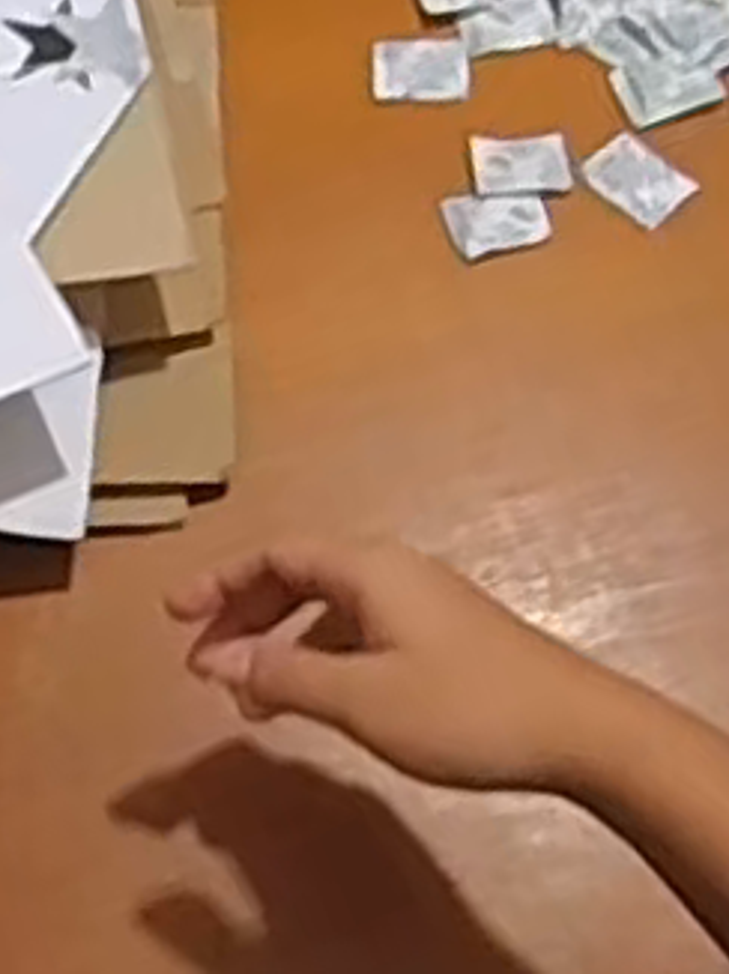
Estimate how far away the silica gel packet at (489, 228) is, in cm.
70.7
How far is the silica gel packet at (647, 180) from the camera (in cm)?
71.3
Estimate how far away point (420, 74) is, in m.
0.738
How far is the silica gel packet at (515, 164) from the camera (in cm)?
71.5
